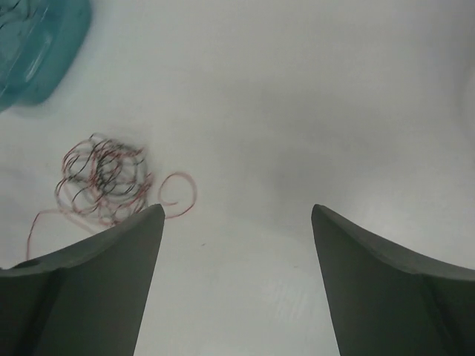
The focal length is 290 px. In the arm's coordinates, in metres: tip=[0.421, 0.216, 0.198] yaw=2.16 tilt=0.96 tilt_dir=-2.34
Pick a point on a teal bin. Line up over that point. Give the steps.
Teal bin: at (43, 33)
Where the gripper would land: (289, 200)
Gap right in the picture ≈ -0.272 m
Gap up in the picture ≈ 0.196 m
Picture right, in the arm's axes = (cos(yaw), sin(yaw)) = (cos(2.16), sin(2.16)) = (-0.556, 0.831)
Picture up, in the arm's axes = (-sin(yaw), cos(yaw)) = (-0.831, -0.556)
Move = gap right × picture right + gap up × picture up = -0.272 × (-0.556, 0.831) + 0.196 × (-0.831, -0.556) = (-0.012, -0.335) m
Goal = tip + move = (0.421, 0.216) + (-0.012, -0.335) = (0.409, -0.119) m
Length of the move = √((-0.012)² + (-0.335)²) = 0.335 m
Already lined up (within 0.02 m)? 0.335 ≥ 0.02, so no
